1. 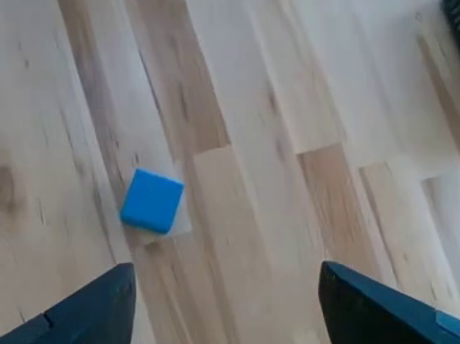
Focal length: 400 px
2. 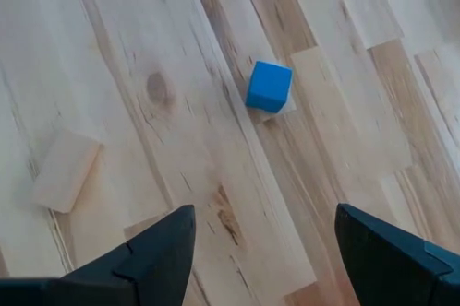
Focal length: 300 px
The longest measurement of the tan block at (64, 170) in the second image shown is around 6.1 centimetres.
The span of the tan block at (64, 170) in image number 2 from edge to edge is 3.4 centimetres.
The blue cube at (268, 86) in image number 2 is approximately 3.1 centimetres in width.
